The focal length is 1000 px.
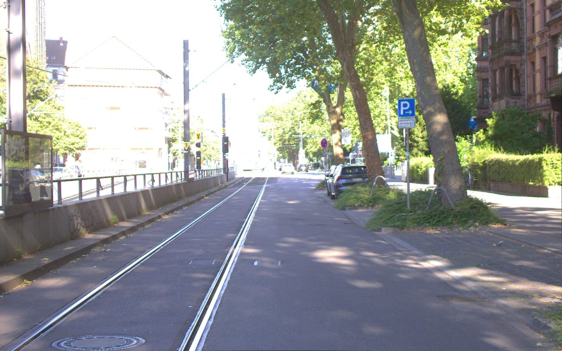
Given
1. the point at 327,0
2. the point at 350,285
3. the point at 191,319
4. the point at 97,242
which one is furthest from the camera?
the point at 327,0

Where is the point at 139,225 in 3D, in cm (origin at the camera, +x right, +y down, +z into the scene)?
(-310, 118, 2230)

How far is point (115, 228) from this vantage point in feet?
69.4

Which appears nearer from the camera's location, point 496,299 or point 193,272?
point 496,299

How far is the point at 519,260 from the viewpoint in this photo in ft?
49.9

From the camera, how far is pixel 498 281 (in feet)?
42.6

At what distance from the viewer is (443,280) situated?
13389mm

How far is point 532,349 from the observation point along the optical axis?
8.41 metres

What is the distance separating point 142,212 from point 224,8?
1368 cm

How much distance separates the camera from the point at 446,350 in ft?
27.0

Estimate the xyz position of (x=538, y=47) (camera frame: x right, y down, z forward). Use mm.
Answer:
(15884, -7604, 61519)

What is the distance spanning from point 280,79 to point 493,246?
45.6 metres

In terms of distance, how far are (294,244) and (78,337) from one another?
401 inches

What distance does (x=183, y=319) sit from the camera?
9787 mm

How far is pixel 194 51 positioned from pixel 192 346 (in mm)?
37483

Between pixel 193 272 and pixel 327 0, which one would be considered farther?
pixel 327 0

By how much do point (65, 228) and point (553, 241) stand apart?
27.7 ft

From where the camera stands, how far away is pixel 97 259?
15762 mm

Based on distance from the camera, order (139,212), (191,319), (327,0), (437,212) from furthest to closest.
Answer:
(327,0), (139,212), (437,212), (191,319)

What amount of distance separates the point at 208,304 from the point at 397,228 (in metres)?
12.2

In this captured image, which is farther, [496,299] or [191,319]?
[496,299]

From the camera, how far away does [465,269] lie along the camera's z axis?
47.4 ft

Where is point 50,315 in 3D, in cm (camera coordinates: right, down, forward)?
(-229, 142, 1002)
